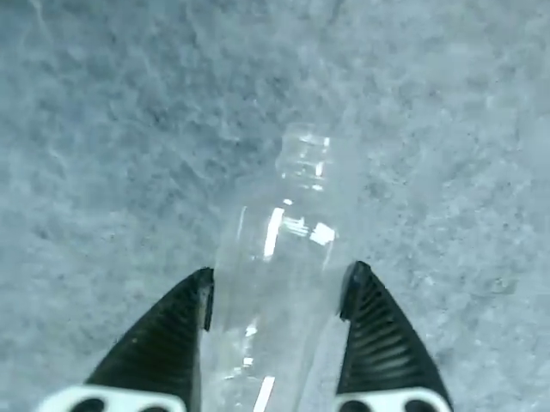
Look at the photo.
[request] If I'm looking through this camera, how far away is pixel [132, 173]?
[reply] around 13.0cm
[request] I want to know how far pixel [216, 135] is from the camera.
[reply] around 13.1cm
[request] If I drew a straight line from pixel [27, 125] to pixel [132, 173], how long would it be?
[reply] around 3.4cm
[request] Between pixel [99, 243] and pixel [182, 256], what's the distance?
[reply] around 2.8cm
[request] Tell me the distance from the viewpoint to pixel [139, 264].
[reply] around 13.9cm
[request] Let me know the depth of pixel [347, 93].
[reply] around 13.4cm
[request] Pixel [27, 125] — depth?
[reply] around 12.1cm
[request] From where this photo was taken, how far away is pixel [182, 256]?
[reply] around 14.1cm
